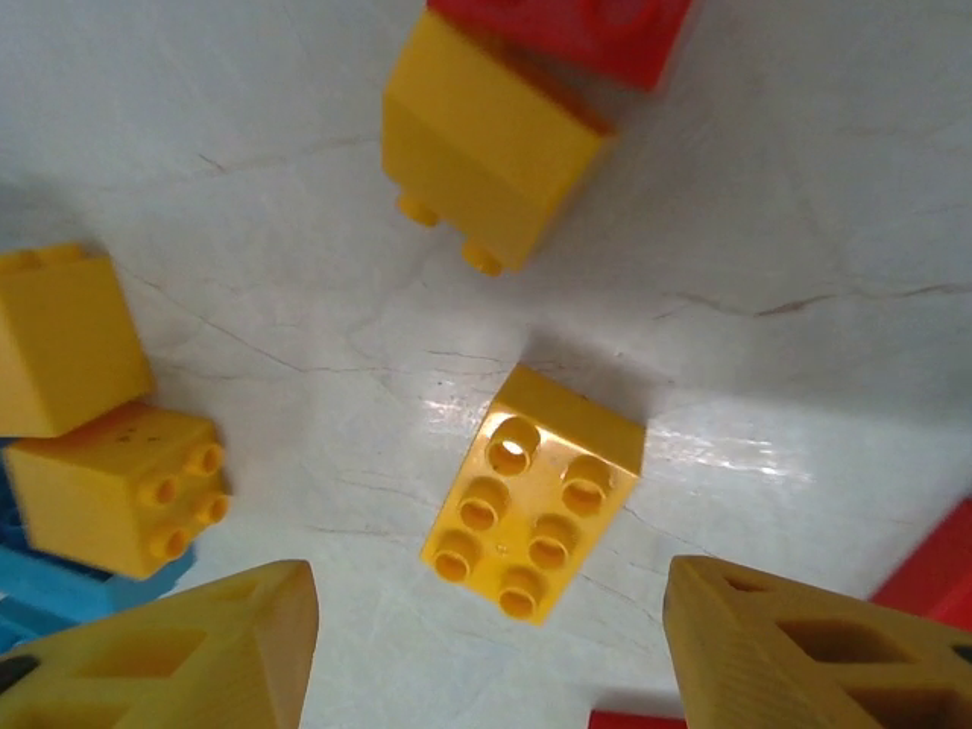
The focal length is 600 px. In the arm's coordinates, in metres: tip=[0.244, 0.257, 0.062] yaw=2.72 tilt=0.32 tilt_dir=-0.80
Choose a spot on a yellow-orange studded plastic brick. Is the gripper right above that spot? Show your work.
Yellow-orange studded plastic brick: at (552, 467)
Going straight down, the gripper lands at: (532, 491)
Error right in the image: about 0.004 m
Error up in the image: about 0.006 m
Image right, in the arm's axes = (cos(yaw), sin(yaw)) = (cos(2.72), sin(2.72)) = (-0.912, 0.409)
Image up, in the arm's axes = (-sin(yaw), cos(yaw)) = (-0.409, -0.912)
Move = error right * image right + error up * image up = 0.004 * (-0.912, 0.409) + 0.006 * (-0.409, -0.912) = (-0.006, -0.004) m
Target = tip + move = (0.244, 0.257) + (-0.006, -0.004) = (0.238, 0.253) m
Distance to move = sqrt((-0.006)^2 + (-0.004)^2) = 0.007 m
Lined up (within 0.02 m)? 0.007 < 0.02, so yes
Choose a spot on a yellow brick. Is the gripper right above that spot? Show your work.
Yellow brick: at (116, 494)
Going straight down, the gripper lands at: (532, 491)
Error right in the image: about -0.100 m
Error up in the image: about -0.012 m
Image right, in the arm's axes = (cos(yaw), sin(yaw)) = (cos(2.72), sin(2.72)) = (-0.912, 0.409)
Image up, in the arm's axes = (-sin(yaw), cos(yaw)) = (-0.409, -0.912)
Move = error right * image right + error up * image up = -0.100 * (-0.912, 0.409) + (-0.012) * (-0.409, -0.912) = (0.096, -0.030) m
Target = tip + move = (0.244, 0.257) + (0.096, -0.030) = (0.340, 0.227) m
Distance to move = sqrt(0.096^2 + (-0.030)^2) = 0.101 m
Lined up (within 0.02 m)? 0.101 >= 0.02, so no
